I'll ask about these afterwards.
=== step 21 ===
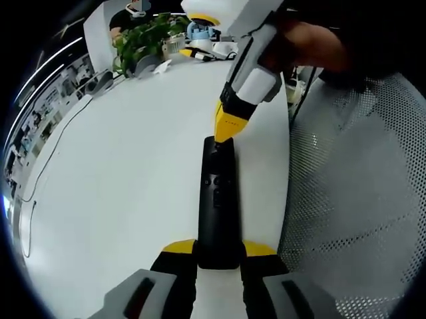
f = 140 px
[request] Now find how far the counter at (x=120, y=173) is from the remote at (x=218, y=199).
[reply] 149 millimetres.
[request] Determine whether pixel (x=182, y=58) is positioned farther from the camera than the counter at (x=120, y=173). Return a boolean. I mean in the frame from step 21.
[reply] True
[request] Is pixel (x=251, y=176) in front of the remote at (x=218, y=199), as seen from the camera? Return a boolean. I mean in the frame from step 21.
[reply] False
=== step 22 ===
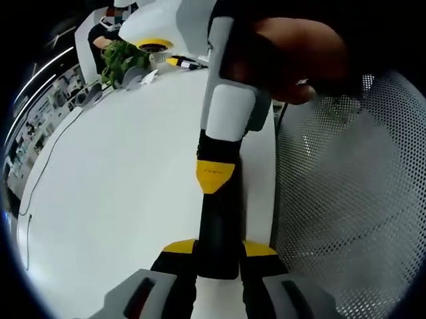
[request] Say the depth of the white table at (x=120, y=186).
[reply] 158 millimetres.
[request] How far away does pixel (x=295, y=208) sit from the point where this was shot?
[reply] 129 millimetres.
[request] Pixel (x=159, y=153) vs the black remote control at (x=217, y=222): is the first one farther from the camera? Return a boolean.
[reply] True
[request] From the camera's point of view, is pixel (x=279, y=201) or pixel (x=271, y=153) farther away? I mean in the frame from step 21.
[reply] Pixel (x=271, y=153).
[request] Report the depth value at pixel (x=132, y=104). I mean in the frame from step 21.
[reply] 274 millimetres.
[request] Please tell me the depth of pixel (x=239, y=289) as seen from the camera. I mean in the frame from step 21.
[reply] 96 millimetres.
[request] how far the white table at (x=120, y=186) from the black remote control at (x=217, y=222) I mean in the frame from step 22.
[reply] 142 millimetres.
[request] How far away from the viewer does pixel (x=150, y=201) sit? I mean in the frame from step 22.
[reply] 148 millimetres.
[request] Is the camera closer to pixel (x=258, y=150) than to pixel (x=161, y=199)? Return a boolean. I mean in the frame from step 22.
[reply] False
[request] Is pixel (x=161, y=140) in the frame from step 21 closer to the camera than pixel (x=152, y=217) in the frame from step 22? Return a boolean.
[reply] False
